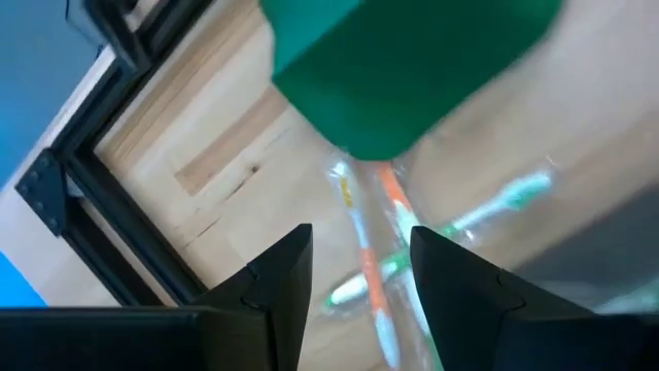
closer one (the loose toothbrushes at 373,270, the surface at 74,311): the surface at 74,311
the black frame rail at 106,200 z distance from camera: 11.6 inches
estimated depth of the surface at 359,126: 8.5 inches
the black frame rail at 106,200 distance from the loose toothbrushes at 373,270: 9.5 inches
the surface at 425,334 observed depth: 10.5 inches
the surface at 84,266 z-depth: 12.6 inches
